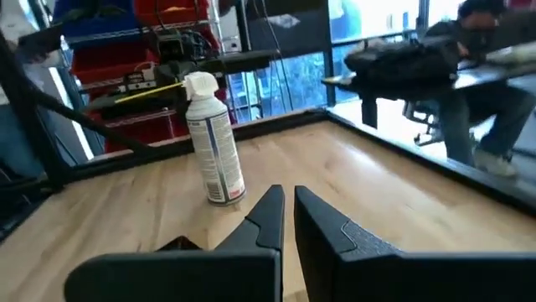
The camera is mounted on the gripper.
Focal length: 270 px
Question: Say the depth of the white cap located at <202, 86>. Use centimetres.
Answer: 40.2 cm

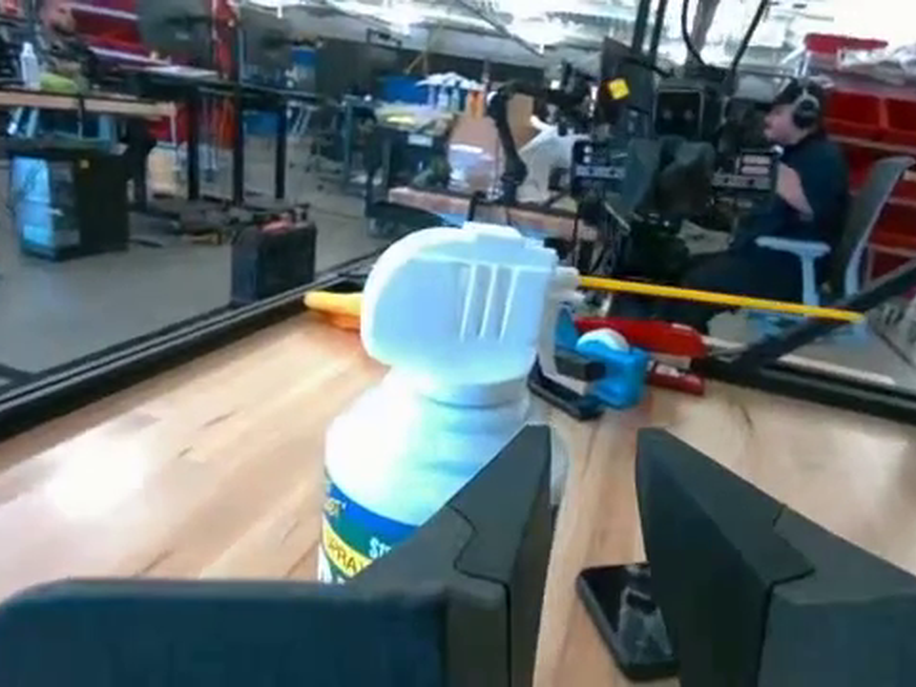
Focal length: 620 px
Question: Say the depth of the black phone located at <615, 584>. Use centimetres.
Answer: 35.8 cm

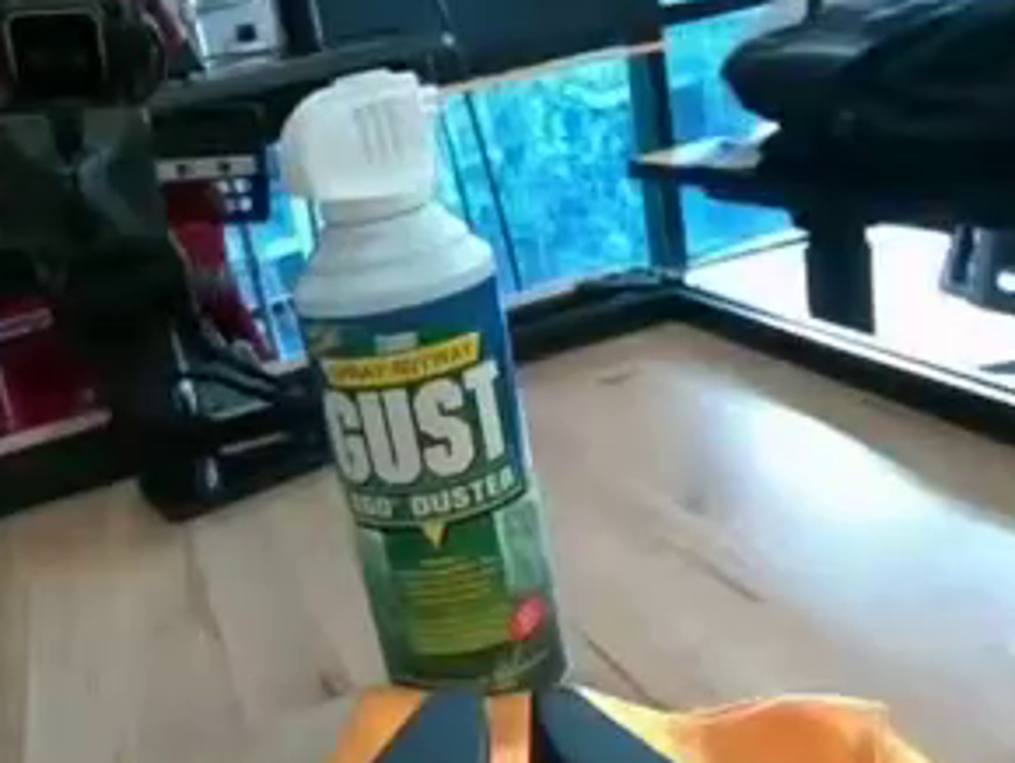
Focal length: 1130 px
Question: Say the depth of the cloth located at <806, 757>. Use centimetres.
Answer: 31.0 cm

